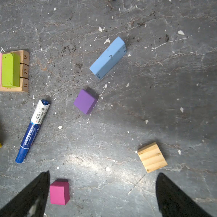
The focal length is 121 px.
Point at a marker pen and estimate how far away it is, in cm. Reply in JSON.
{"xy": [33, 129], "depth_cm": 22.7}
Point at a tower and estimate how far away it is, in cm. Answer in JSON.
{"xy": [11, 71], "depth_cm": 23.1}
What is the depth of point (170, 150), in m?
0.176
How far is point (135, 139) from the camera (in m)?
0.191
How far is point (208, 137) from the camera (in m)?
0.163
